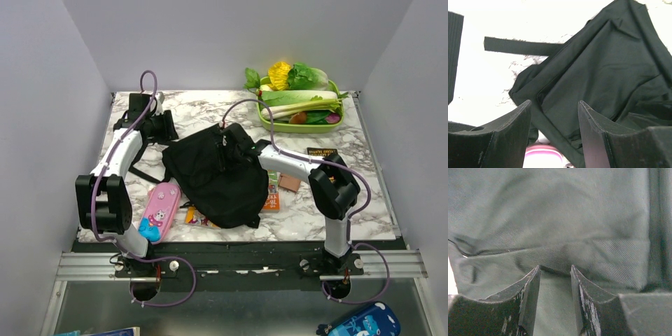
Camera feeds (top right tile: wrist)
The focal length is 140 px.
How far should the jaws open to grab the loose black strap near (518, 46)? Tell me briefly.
Roughly 24 mm.
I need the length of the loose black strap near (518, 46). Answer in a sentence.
That's around 124 mm.
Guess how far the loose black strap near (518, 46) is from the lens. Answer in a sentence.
The depth is 246 mm.
